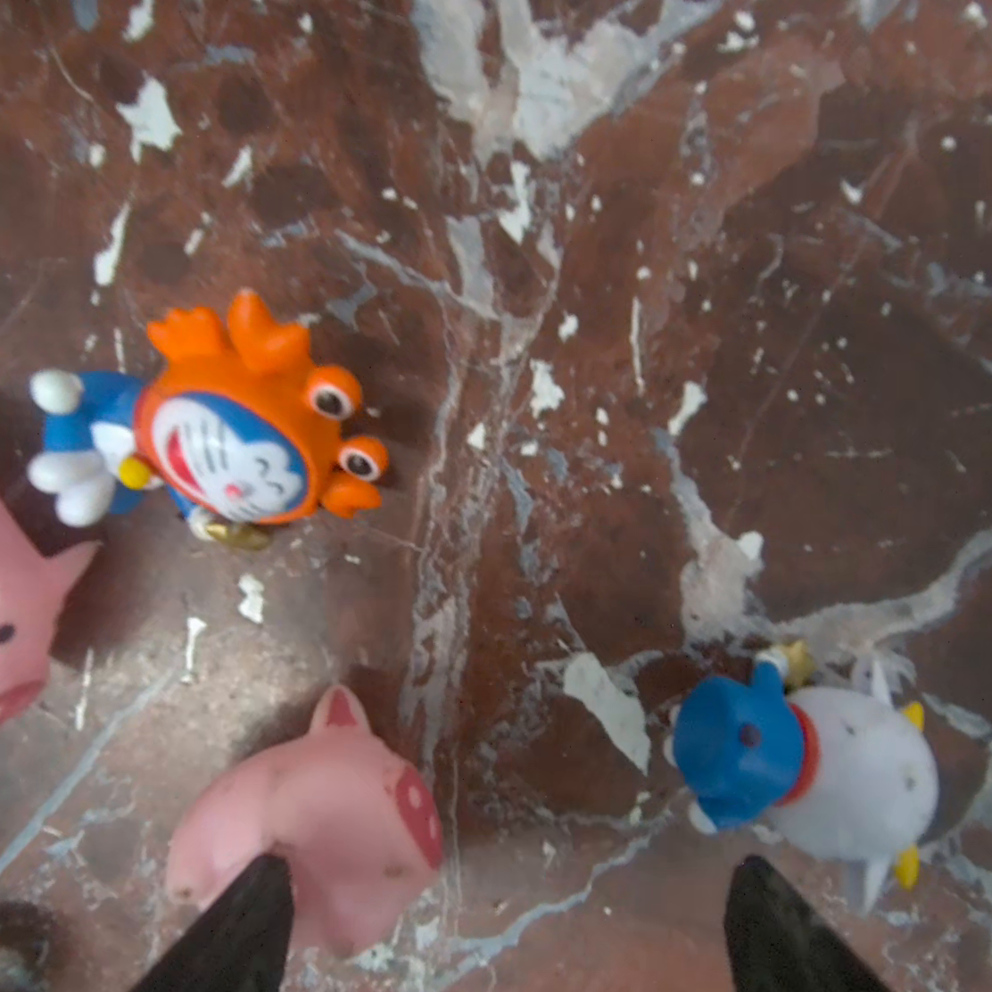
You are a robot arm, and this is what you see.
**Question:** To be centred horizontally in the shot, must the orange-headed figurine move to the right or to the left?
**Answer:** right

**Question:** Would a 4.8 cm advance along the gripper axis move the fingertips beyond the level of the orange-headed figurine? Answer yes or no.
**Answer:** Yes.

